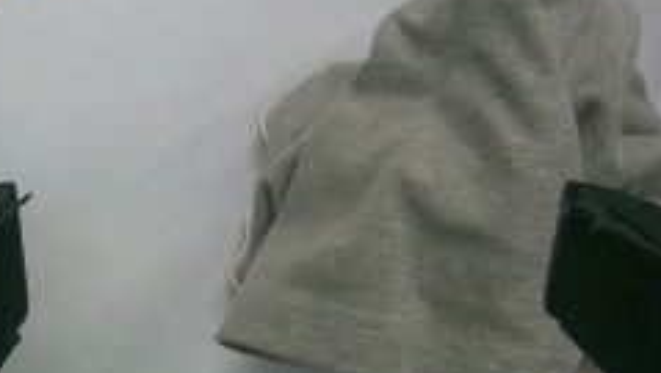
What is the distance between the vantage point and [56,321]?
251 millimetres

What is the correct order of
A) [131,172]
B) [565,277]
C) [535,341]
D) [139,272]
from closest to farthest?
[565,277] < [535,341] < [139,272] < [131,172]

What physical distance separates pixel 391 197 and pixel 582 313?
0.347 feet

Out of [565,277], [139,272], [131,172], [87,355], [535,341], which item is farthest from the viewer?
[131,172]

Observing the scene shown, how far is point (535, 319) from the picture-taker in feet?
0.606

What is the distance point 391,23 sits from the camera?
0.746 feet

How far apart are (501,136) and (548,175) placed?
0.017 metres

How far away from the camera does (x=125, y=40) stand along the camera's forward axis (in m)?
0.367

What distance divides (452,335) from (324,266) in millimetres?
44

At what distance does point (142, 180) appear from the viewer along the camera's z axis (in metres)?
0.303

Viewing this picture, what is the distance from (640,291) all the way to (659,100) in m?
0.353

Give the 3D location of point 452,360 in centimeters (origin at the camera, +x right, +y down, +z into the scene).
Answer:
(3.6, 5.3, 19.3)

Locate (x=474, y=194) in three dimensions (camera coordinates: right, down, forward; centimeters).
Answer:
(4.2, 0.2, 19.1)

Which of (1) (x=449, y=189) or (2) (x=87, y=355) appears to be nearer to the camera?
(1) (x=449, y=189)

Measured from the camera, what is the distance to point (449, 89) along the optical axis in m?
0.212

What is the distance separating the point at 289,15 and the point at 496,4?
0.226 metres

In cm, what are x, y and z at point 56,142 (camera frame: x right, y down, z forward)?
(-15.0, -2.4, 31.0)

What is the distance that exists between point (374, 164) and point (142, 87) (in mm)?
193

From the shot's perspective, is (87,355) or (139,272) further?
(139,272)

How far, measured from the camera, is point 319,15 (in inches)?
15.98

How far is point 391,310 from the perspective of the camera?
0.192 metres

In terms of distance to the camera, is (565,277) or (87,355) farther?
(87,355)

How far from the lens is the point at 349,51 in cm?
38.7
